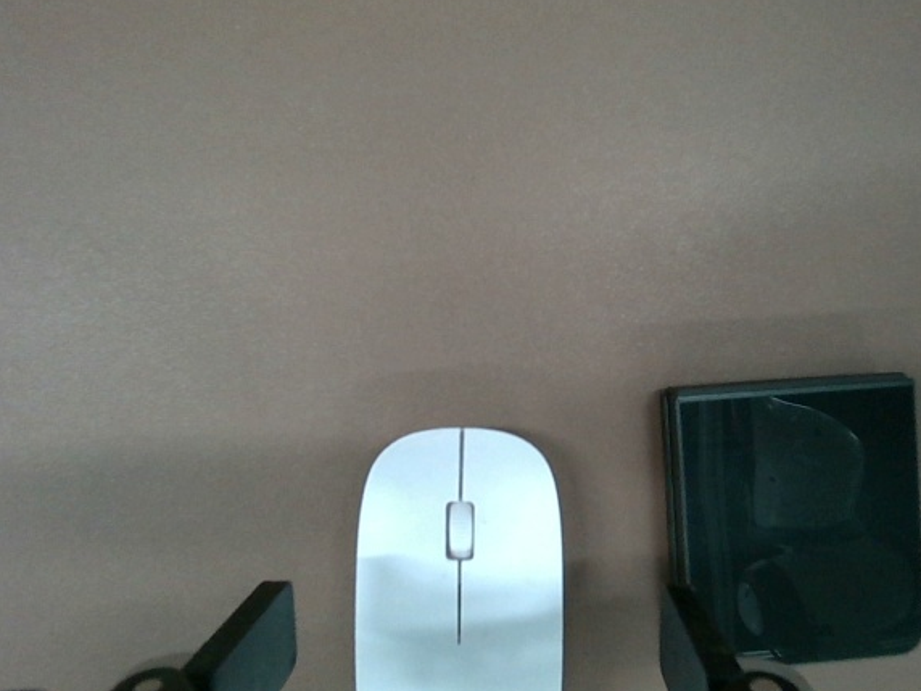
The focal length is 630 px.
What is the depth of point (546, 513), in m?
0.169
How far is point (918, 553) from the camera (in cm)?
18.2
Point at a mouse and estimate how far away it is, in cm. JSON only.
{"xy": [459, 614], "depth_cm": 16.6}
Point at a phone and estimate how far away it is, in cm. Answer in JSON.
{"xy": [797, 516], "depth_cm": 18.0}
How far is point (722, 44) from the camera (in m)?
0.190
